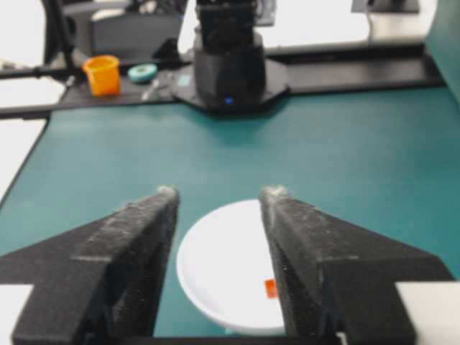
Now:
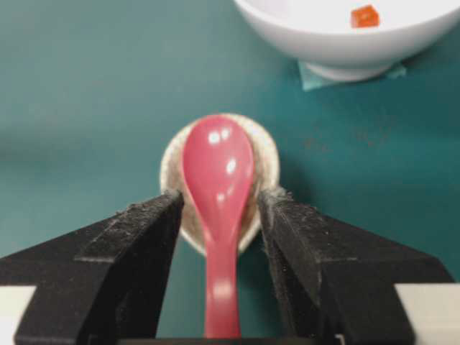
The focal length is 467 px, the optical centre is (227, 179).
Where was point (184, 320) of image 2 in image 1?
out of view
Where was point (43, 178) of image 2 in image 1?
out of view
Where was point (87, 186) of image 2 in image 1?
out of view
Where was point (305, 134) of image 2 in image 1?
out of view
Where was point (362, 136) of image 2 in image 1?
out of view
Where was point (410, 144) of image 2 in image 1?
out of view
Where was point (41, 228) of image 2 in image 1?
out of view
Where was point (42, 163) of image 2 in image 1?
out of view
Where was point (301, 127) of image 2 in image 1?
out of view
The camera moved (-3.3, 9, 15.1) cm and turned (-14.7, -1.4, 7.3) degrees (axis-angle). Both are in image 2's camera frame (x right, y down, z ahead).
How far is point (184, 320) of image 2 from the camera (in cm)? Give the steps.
Same point in image 1: out of view, so can't triangulate
Estimated depth: about 22.0 cm
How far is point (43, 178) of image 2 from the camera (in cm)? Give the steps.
Same point in image 1: out of view, so can't triangulate
Estimated depth: about 29.4 cm
